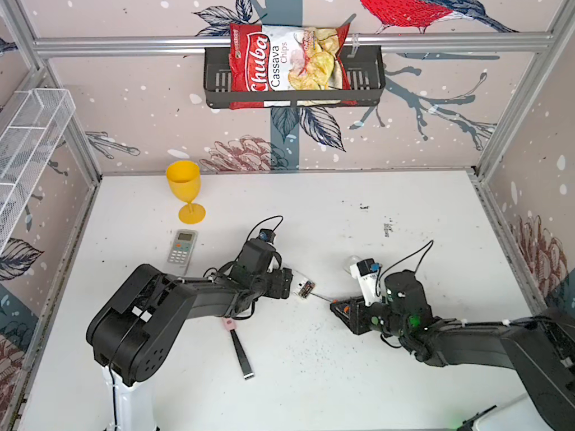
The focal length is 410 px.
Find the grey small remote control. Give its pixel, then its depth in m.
(183, 246), 1.059 m
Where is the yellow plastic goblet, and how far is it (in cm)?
(184, 176), 104.8 cm
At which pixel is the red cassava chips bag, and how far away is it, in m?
(269, 65), 0.885 m
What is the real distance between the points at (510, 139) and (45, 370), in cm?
131.6
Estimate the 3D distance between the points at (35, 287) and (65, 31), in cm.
61.0
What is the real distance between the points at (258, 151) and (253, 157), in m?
0.029
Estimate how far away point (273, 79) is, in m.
0.892
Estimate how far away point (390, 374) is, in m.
0.850
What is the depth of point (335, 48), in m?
0.871
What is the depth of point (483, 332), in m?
0.573
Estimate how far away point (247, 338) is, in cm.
89.6
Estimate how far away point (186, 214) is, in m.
1.131
